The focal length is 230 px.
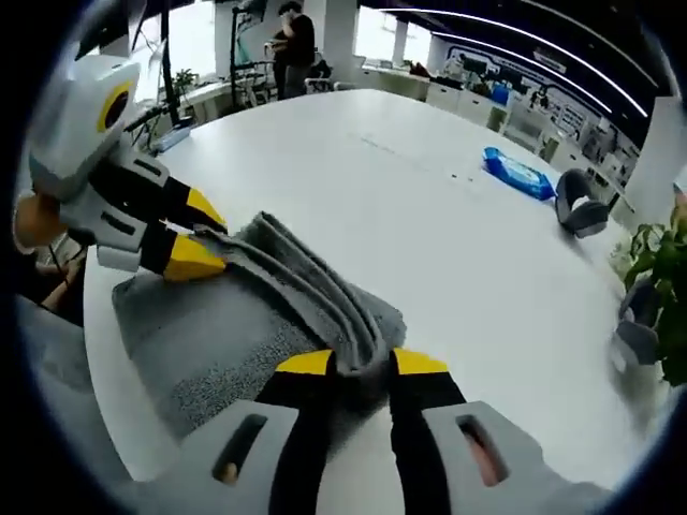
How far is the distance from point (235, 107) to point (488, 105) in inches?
97.38

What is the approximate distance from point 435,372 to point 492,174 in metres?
0.45

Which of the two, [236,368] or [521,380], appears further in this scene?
[521,380]

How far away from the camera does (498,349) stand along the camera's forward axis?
0.16 meters

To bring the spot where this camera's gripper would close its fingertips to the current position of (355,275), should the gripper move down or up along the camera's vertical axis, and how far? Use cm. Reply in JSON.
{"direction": "up", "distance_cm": 3.3}

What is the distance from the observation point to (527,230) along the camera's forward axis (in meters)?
0.28

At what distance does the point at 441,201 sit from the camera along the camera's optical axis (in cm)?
29.4

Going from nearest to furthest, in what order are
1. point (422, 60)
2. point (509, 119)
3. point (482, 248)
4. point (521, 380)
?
point (521, 380), point (482, 248), point (509, 119), point (422, 60)

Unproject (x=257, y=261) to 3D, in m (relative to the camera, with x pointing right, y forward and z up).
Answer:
(-0.071, 0.153, -0.008)

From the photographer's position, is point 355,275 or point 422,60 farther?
point 422,60

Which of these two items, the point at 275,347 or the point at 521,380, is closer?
the point at 275,347

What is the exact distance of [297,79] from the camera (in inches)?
70.40

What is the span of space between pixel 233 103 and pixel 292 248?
6.574 ft

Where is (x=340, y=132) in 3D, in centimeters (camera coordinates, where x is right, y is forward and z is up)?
(-3.2, 43.9, 25.1)

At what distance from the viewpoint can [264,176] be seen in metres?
0.30

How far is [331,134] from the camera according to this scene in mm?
426

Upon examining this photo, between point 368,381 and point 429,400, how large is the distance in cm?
4.2

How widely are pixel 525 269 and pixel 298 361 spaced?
27.3 cm

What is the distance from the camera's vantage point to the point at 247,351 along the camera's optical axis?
11.2 cm

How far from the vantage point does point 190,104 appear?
4.055ft

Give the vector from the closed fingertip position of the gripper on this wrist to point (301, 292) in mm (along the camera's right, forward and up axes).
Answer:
(-45, 9, 29)

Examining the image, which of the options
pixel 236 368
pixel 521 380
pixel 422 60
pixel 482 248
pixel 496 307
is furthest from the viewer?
pixel 422 60

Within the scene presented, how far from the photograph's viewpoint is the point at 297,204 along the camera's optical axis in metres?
0.26

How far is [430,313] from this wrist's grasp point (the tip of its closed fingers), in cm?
7.6

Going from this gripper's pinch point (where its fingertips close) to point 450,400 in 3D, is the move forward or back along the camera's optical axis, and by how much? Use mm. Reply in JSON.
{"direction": "back", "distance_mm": 66}

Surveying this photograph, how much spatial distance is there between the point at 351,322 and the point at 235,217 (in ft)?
0.66

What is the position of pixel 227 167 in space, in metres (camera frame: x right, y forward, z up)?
(-0.218, 0.321, 0.138)
